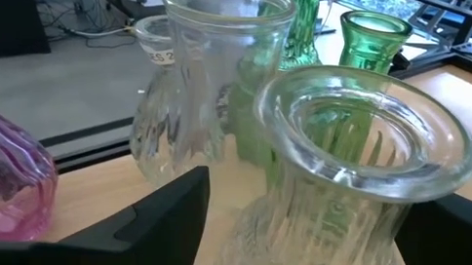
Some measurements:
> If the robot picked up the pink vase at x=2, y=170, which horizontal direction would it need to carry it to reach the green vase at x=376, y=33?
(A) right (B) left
A
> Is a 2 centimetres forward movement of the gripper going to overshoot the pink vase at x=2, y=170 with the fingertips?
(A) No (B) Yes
A
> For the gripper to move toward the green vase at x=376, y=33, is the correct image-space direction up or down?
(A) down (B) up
B
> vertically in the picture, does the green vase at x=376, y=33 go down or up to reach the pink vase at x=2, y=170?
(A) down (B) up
A
